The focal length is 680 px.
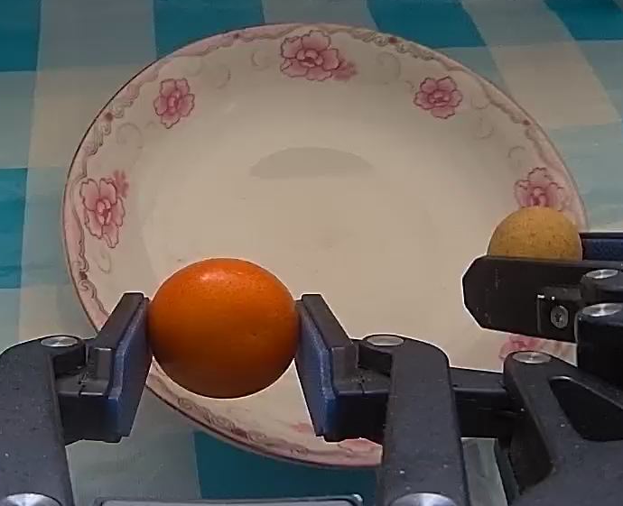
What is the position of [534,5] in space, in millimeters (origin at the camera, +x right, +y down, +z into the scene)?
(129, -134, 348)

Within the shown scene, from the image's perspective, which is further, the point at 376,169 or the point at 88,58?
the point at 88,58

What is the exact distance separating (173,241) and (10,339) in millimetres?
67

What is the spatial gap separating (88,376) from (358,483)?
124 millimetres

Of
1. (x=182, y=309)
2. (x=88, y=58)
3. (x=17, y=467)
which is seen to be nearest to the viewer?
(x=17, y=467)

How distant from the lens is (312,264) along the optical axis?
9.44 inches

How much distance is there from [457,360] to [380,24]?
7.21 inches

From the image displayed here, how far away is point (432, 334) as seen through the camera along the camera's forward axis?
0.230 m

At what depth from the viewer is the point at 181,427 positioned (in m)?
0.207

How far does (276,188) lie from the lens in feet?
0.834

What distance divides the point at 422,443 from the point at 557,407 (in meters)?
0.022

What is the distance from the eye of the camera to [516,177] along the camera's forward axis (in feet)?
0.835

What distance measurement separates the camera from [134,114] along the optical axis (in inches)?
9.38

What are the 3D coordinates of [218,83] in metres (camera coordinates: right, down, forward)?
(-0.037, -0.068, 0.262)

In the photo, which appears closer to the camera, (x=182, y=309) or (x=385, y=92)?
(x=182, y=309)

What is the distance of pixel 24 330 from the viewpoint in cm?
21.4

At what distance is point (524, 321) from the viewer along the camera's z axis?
15.8 cm

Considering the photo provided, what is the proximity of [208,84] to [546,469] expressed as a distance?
8.58 inches

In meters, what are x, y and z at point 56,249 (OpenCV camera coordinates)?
(-0.092, 0.000, 0.234)

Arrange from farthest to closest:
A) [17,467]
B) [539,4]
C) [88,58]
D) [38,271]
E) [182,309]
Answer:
[539,4], [88,58], [38,271], [182,309], [17,467]

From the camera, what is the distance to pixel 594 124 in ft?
0.999

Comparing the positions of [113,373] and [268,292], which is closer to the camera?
[113,373]

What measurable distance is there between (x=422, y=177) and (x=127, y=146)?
0.115 m
